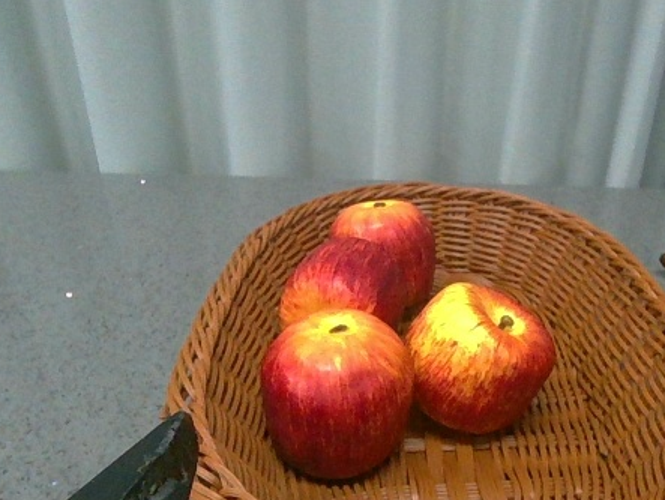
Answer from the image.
Estimate the camera's range to the point at (572,290). [centimetres] Roughly is fine. Reply in plain English.
=> 36 centimetres.
Between the point at (137,192) and the point at (638,485), what's closest to the camera? Reply in plain English.
=> Looks like the point at (638,485).
Say the depth of the point at (559,487). [centimetres] Roughly is fine. Reply in plain English.
=> 25 centimetres, roughly.
At what distance from the camera does the point at (637,183) appear? [centimetres] Roughly is fine. Reply in plain English.
=> It's roughly 64 centimetres from the lens.
Tell me the distance from the viewpoint to the point at (134,107). [centimetres] Roughly is fine. Reply in plain English.
=> The camera is 67 centimetres from the point at (134,107).
